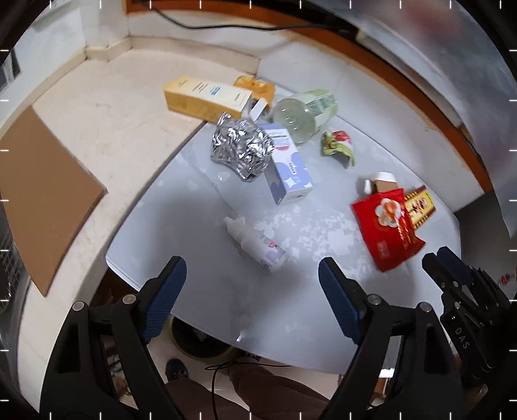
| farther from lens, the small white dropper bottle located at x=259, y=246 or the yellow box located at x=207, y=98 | the yellow box |
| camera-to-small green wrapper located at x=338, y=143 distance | 25.6 cm |
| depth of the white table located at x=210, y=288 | 18.1 cm |
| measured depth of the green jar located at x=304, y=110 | 22.4 cm |
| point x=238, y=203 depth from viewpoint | 22.2 cm |
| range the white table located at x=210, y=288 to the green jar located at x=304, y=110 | 22.9 cm |
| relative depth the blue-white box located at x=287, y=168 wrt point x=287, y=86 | -12.1 cm |
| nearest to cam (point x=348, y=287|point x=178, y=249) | point x=348, y=287 |
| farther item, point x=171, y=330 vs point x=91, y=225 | point x=171, y=330 |
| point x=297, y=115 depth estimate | 23.4 cm |
